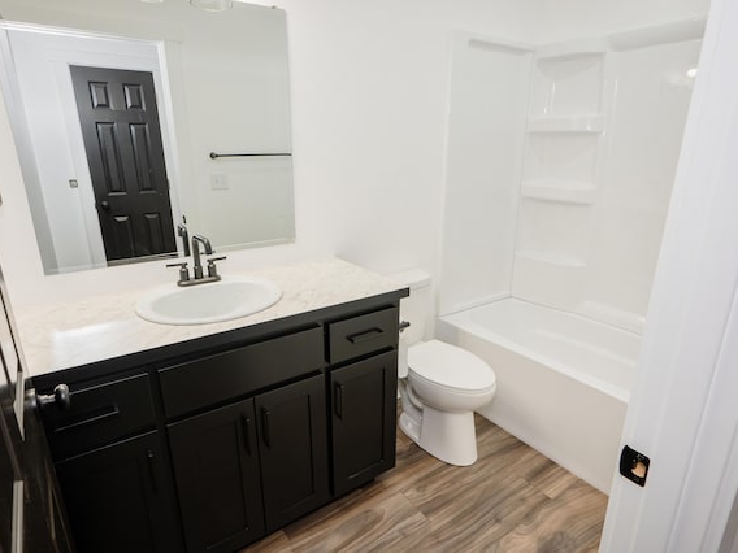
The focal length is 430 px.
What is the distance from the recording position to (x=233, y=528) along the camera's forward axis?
1.48m

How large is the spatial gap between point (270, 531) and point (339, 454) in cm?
36

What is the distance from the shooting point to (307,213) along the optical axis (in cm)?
199

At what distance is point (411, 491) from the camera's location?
189 cm

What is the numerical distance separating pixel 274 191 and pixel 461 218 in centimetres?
120

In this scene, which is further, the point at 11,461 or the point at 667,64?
the point at 667,64

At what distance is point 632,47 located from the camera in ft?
7.43

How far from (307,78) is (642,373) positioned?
5.60 ft

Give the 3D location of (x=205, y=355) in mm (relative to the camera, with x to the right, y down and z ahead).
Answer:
(-484, 234, 1275)

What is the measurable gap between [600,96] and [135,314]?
2.58 m

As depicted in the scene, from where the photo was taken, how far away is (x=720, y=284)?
0.49 m

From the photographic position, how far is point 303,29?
1772 millimetres

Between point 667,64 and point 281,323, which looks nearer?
point 281,323

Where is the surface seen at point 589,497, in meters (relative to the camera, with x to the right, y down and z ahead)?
(0.95, 0.96, 1.86)

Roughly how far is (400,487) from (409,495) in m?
0.06

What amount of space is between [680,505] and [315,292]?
1.23 meters

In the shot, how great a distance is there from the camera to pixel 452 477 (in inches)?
77.7

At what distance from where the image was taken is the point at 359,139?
2.05 metres

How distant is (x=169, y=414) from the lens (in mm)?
1253

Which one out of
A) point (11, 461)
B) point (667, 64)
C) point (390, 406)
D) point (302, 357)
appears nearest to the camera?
point (11, 461)

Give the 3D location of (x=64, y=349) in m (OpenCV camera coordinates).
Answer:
(-0.82, 0.20, 1.16)

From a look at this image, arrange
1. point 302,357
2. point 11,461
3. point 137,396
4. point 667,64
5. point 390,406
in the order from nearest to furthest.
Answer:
point 11,461
point 137,396
point 302,357
point 390,406
point 667,64
